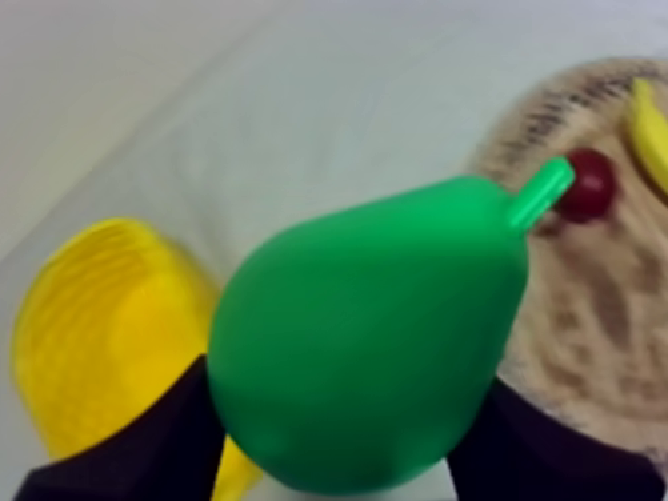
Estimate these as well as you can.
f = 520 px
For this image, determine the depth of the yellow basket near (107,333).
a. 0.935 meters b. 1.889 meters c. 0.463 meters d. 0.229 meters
c.
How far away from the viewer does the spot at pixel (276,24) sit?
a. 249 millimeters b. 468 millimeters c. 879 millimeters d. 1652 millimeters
b.
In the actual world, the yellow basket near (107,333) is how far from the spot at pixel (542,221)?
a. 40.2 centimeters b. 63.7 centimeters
a.
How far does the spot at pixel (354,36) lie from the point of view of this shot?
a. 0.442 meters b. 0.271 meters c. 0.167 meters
a.
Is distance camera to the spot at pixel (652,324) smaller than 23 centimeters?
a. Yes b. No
b.
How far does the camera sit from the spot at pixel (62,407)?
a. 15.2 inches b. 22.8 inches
a.
